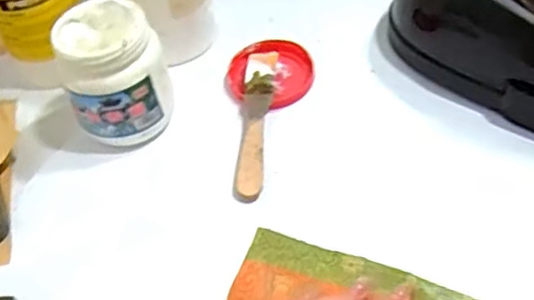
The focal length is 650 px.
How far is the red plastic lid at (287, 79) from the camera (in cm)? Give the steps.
Edges: (225, 75), (314, 75)
Physical size ≈ 7.5 cm
Size in pixels = 314 − 225 = 89 px
Distance from the camera = focal length × physical size / size in pixels = 650 × 7.5 / 89 = 54.8 cm
